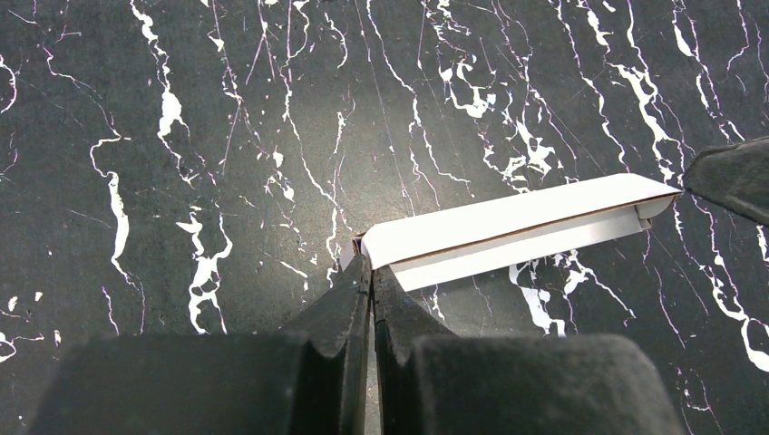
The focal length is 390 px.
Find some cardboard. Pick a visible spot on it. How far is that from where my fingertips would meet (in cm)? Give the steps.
Where the fingertips would meet: at (371, 268), depth ≈ 14.9 cm
Cardboard: at (439, 246), depth ≈ 14.3 cm
Ahead = object depth - fingertip depth = 14.3 - 14.9 = -0.6 cm
Right of the fingertips ≈ 2.5 cm
Down from the fingertips ≈ -0.8 cm
Total distance = sqrt(ahead^2 + right^2 + down^2) = sqrt((-0.6)^2 + 2.5^2 + (-0.8)^2) = 2.7 cm
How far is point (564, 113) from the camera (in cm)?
26.9
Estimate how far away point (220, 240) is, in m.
0.220
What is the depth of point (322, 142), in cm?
23.9
